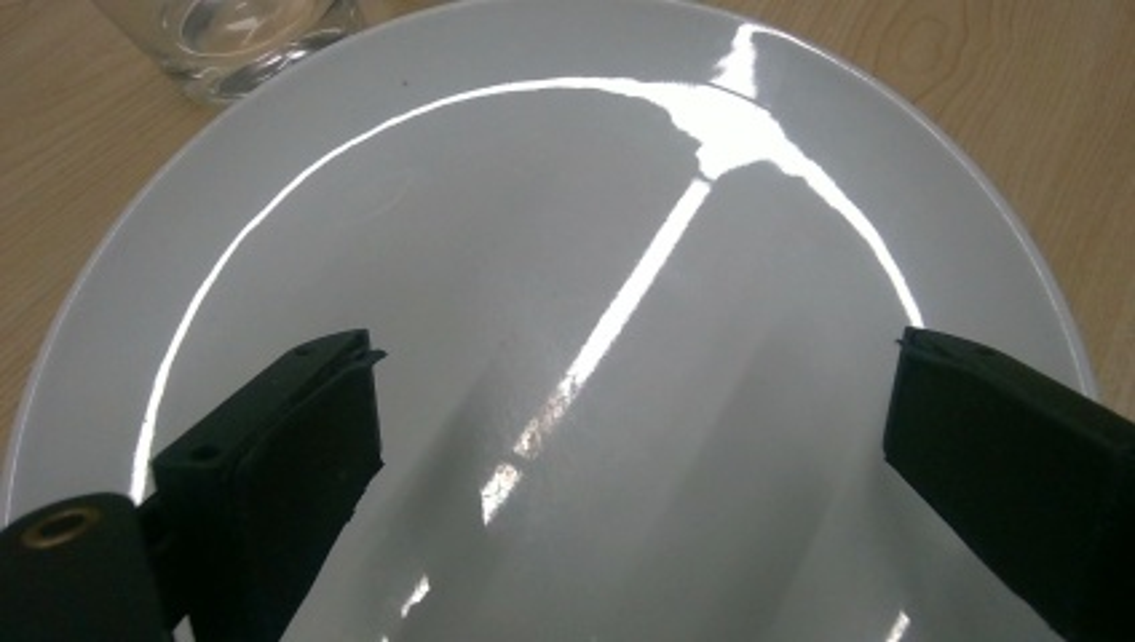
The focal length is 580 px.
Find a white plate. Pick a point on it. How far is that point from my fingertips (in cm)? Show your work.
Where the fingertips would meet: pixel (618, 360), depth ≈ 11.4 cm
White plate: pixel (563, 252), depth ≈ 14.2 cm
Forward = object depth − fingertip depth = 14.2 − 11.4 = 2.8 cm
Right of the fingertips ≈ -1.1 cm
Down from the fingertips ≈ -2.4 cm
Straight-line distance = √(forward² + right² + down²) = √(2.8² + (-1.1)² + (-2.4)²) = 3.8 cm
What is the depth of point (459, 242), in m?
0.144
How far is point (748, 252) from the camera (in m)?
0.137
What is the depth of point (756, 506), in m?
0.114
